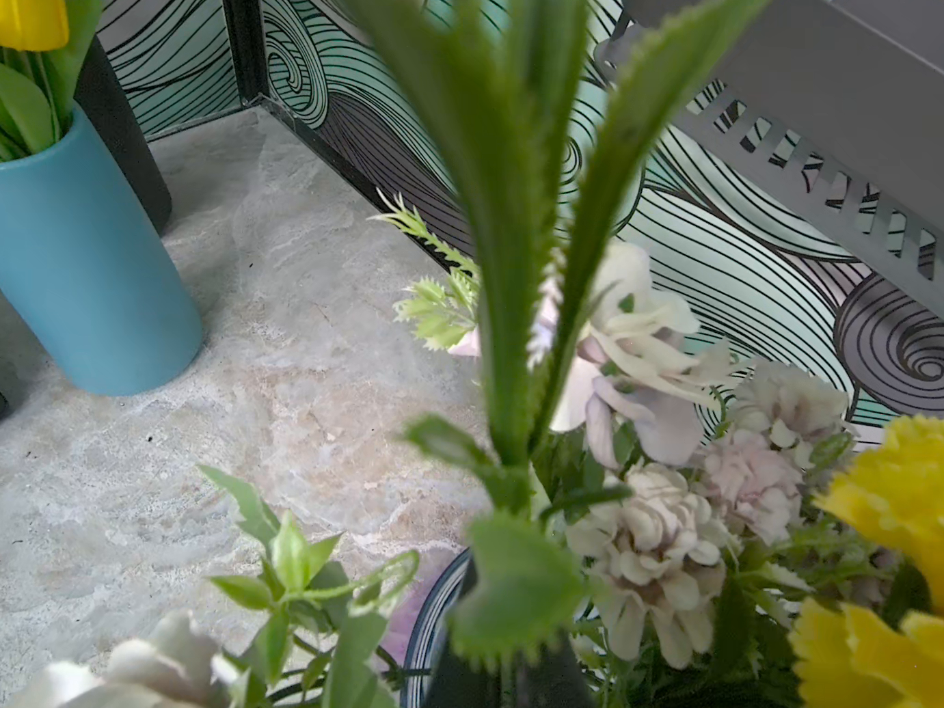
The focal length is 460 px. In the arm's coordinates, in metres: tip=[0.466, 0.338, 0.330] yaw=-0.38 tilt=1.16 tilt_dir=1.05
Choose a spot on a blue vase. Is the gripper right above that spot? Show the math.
Blue vase: at (62, 265)
Spot straight below the gripper: (363, 659)
Error right in the image ≈ -0.228 m
Error up in the image ≈ 0.174 m
Image right, in the arm's axes = (cos(yaw), sin(yaw)) = (cos(-0.38), sin(-0.38)) = (0.929, -0.371)
Image up, in the arm's axes = (-sin(yaw), cos(yaw)) = (0.371, 0.929)
Move = error right * image right + error up * image up = -0.228 * (0.929, -0.371) + 0.174 * (0.371, 0.929) = (-0.147, 0.246) m
Goal = tip + move = (0.466, 0.338) + (-0.147, 0.246) = (0.319, 0.584) m
Distance to move = sqrt((-0.147)^2 + 0.246^2) = 0.287 m
Lined up (within 0.02 m)? 0.287 >= 0.02, so no
